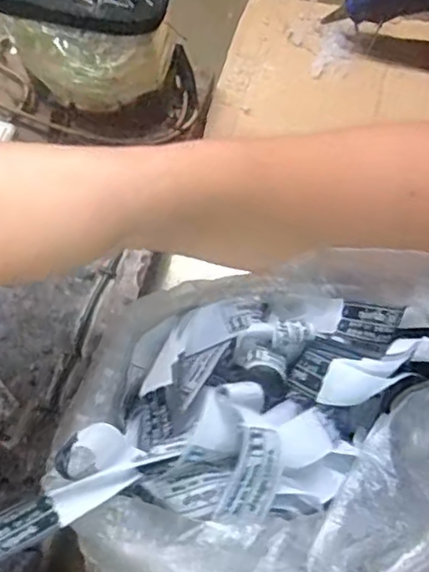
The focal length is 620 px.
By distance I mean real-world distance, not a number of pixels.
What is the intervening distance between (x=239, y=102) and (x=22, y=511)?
306mm

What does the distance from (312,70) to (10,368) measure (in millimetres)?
292

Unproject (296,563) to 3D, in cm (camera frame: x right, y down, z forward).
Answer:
(2.9, 9.7, 21.4)

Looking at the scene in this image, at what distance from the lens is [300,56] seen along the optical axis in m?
0.45

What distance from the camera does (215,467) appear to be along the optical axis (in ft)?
0.79

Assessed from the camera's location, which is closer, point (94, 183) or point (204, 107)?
point (94, 183)

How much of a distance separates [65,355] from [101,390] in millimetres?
68

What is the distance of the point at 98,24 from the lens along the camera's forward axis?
1.058 feet

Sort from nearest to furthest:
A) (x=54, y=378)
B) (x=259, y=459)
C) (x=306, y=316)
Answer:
(x=259, y=459) < (x=306, y=316) < (x=54, y=378)

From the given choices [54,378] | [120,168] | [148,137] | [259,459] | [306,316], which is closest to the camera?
[259,459]

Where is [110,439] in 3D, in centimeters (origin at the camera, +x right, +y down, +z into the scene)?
(-4.2, 6.3, 25.5)

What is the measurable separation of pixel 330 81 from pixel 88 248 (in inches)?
10.96

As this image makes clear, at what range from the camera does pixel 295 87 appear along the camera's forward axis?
44.3 cm

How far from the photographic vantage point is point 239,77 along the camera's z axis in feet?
1.47

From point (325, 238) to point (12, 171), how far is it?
0.13 m

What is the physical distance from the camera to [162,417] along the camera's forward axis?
26.8cm

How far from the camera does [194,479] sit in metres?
0.23

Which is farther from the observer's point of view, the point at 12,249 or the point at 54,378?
the point at 54,378

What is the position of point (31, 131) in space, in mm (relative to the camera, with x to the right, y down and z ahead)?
(-118, -100, 409)

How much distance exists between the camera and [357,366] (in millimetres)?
254

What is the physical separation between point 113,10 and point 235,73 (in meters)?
0.15

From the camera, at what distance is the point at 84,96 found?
1.212ft
